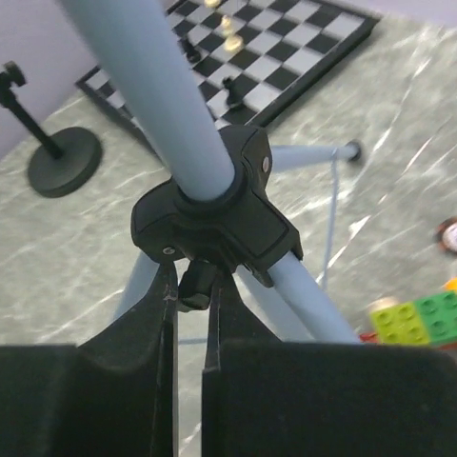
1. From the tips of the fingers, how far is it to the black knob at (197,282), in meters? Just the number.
0.013
